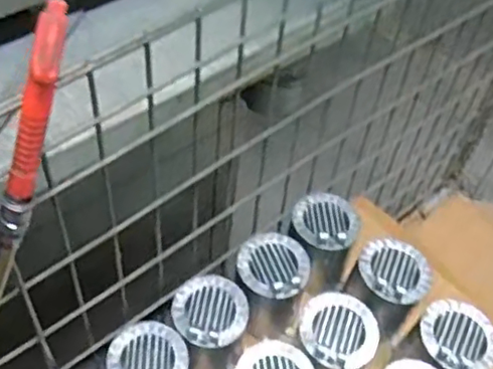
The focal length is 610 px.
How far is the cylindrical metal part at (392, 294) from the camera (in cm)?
78.2
